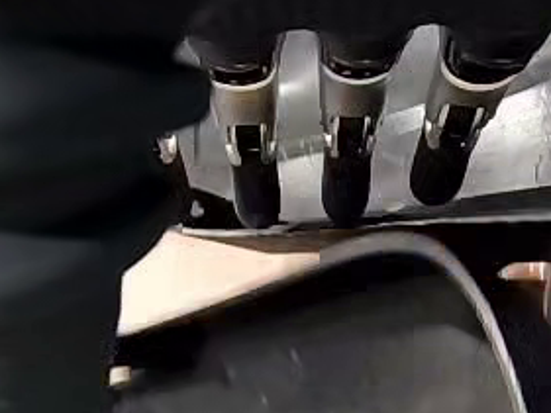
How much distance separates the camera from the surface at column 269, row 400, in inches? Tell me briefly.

From the lens, the surface at column 269, row 400 is about 8.2 inches away.

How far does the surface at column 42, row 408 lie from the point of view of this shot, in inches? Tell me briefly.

The surface at column 42, row 408 appears at a camera distance of 2.6 inches.

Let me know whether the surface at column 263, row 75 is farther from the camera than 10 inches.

no

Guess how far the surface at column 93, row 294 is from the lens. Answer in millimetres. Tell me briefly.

Along the camera's viewing axis, the surface at column 93, row 294 is 62 millimetres out.

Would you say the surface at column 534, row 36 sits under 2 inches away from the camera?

no

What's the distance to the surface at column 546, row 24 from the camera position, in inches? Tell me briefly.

The surface at column 546, row 24 is at a depth of 3.6 inches.

